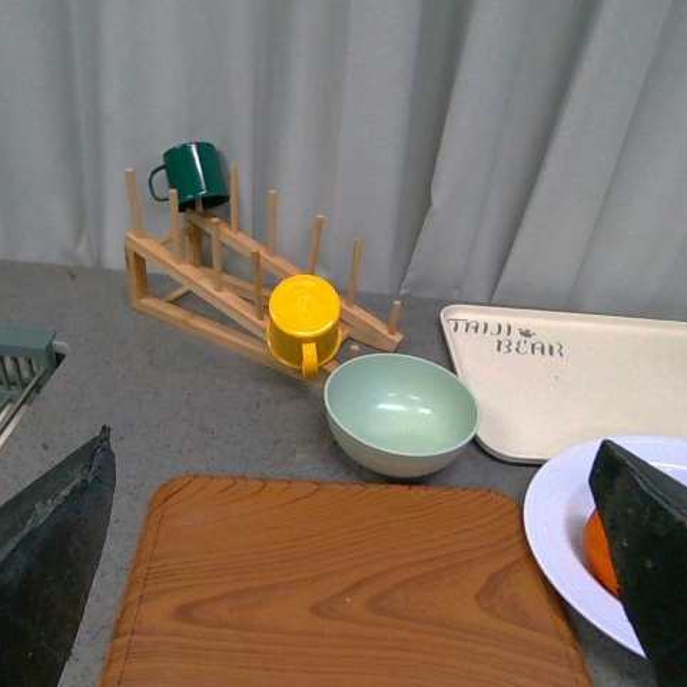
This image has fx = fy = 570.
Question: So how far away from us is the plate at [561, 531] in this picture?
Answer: Estimated at 17.0 in.

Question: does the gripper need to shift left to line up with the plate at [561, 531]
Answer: No.

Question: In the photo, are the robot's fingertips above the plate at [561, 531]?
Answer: Yes.

